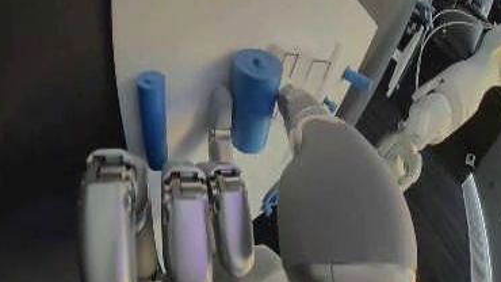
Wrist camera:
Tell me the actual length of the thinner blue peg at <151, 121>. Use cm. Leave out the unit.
4.8
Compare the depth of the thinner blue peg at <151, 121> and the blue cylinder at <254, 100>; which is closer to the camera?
thinner blue peg
